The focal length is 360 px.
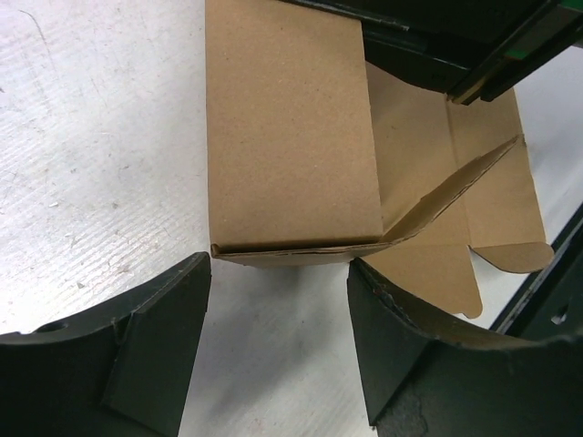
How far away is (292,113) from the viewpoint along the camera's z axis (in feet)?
0.350

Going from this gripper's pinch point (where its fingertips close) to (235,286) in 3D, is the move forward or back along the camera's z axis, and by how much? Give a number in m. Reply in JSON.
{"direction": "forward", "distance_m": 0.033}

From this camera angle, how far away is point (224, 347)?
175mm

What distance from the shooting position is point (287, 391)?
181 mm

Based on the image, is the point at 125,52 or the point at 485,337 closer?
the point at 485,337

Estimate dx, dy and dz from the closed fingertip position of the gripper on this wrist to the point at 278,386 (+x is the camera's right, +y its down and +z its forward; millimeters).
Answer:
(-1, 66, 31)

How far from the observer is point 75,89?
0.175 m

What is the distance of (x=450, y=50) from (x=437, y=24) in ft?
0.050

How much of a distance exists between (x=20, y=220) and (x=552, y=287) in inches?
12.80

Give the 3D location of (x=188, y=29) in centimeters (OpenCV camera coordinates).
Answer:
(-5.7, -10.9, 20.0)

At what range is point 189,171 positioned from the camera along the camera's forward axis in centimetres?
18.6

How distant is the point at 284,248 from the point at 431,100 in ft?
0.630

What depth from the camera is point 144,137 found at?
0.182 m

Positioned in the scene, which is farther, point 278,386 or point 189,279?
point 278,386

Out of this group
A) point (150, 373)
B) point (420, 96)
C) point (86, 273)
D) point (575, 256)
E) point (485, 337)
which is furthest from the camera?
point (575, 256)

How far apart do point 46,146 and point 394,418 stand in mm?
182

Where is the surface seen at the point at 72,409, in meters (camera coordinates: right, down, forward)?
(-0.038, 0.033, 0.062)

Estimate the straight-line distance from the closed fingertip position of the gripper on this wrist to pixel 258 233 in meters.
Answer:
0.051

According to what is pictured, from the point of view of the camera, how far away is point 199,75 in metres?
0.197

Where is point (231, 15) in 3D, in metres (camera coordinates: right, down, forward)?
(-0.018, -0.064, 0.110)

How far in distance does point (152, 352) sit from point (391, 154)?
0.184m

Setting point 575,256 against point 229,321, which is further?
point 575,256

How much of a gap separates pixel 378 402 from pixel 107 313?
2.89 inches

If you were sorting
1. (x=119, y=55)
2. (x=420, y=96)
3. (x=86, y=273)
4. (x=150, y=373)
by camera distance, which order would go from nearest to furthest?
1. (x=150, y=373)
2. (x=86, y=273)
3. (x=119, y=55)
4. (x=420, y=96)

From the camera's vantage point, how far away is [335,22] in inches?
4.43

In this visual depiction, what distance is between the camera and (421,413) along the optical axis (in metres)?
0.068

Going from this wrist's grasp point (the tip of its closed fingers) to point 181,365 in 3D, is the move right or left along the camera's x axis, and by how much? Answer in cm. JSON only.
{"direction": "left", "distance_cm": 3.0}
